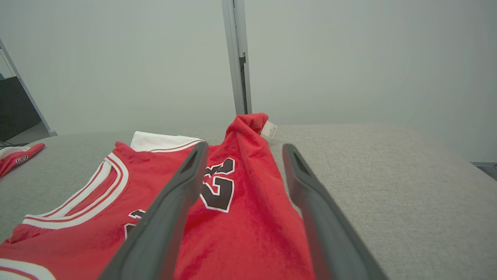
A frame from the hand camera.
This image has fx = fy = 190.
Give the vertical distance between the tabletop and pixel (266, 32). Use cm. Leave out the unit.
19.6
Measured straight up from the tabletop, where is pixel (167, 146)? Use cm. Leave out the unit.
1.6
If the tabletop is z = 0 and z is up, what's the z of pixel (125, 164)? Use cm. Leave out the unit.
1.7
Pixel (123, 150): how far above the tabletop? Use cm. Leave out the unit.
3.4
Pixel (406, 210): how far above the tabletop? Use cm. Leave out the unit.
0.0
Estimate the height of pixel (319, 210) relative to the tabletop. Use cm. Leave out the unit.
12.8
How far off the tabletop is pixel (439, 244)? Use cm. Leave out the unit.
0.0
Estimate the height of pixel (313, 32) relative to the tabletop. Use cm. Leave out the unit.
18.6
